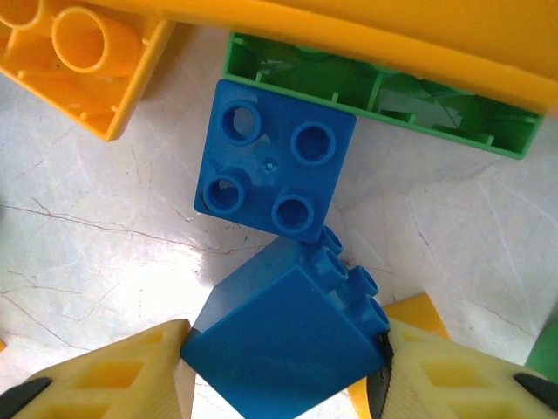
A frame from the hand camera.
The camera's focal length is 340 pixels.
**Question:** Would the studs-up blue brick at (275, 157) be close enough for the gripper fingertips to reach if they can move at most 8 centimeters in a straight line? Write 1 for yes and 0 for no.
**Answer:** 1

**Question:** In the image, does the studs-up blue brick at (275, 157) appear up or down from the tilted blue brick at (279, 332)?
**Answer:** Up.

